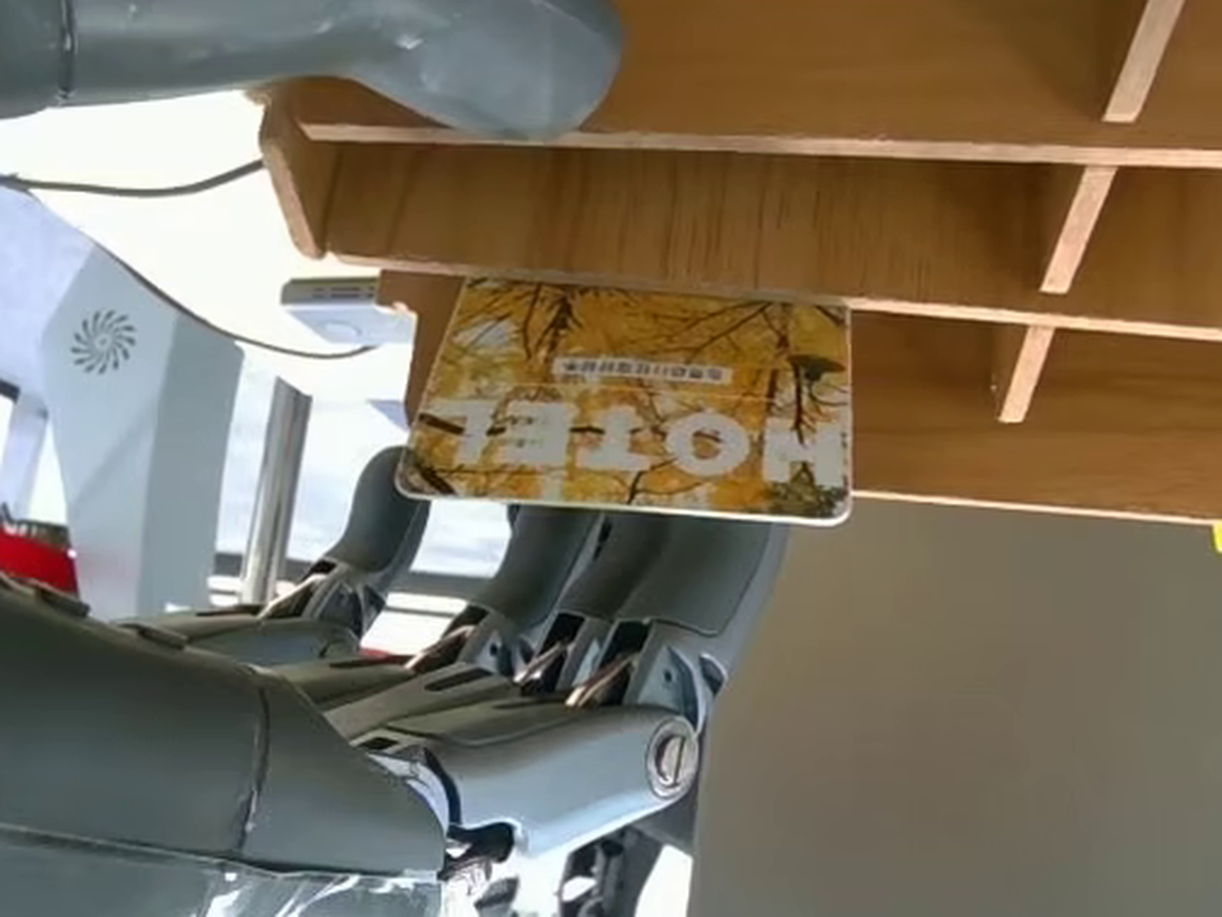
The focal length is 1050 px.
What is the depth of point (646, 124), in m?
0.13
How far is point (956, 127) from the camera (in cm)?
12.8
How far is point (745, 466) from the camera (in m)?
0.13
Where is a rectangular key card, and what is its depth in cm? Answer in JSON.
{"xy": [636, 401], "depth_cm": 13.9}
